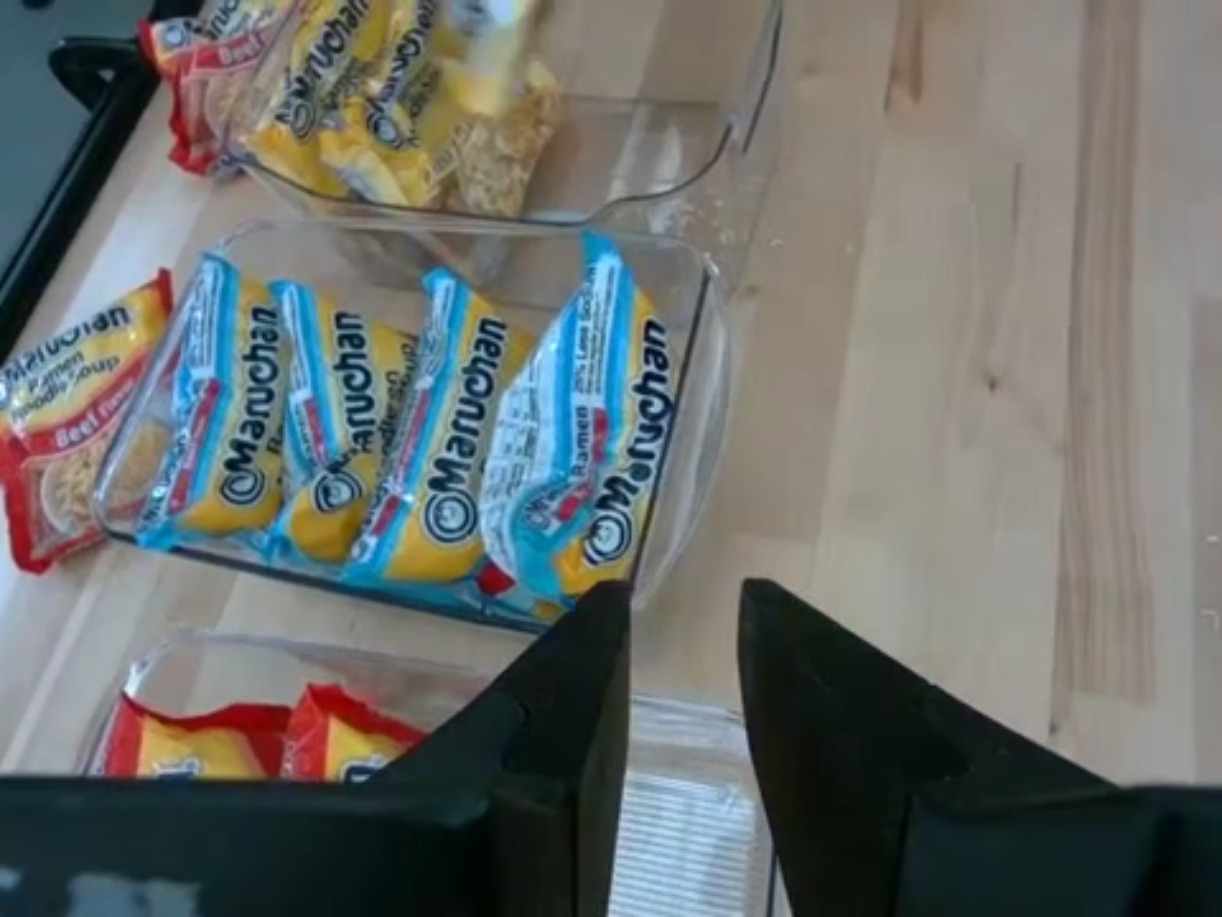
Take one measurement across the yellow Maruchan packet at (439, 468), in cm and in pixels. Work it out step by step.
Actual size ≈ 12.0 cm
Edge pixels: (408, 581), (487, 301)
Size in the image = √((487 − 408)² + (581 − 301)²) = 291 px
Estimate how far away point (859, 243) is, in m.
0.41
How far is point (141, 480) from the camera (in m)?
0.34
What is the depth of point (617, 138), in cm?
47.8
